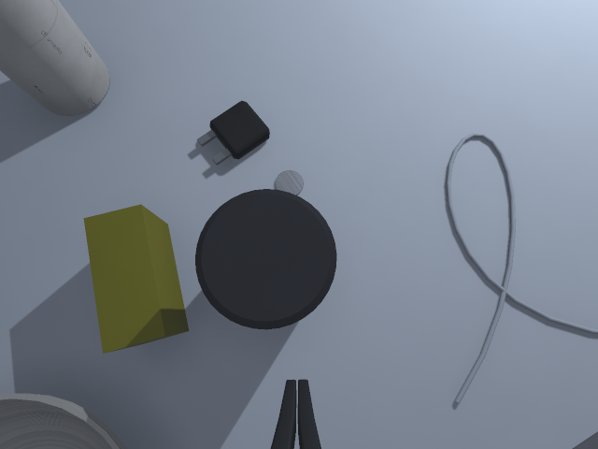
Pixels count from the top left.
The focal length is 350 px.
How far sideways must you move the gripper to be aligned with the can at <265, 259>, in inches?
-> 0.7 in left.
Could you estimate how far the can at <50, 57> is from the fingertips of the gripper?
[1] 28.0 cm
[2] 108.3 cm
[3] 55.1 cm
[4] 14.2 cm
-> 1
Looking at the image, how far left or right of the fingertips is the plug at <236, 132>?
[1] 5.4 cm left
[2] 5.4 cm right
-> 1
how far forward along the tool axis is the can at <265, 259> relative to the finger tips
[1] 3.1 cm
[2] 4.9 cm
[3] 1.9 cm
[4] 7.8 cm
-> 2
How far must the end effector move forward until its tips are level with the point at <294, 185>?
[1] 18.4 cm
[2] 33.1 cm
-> 1
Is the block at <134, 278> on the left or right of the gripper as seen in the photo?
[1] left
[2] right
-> 1
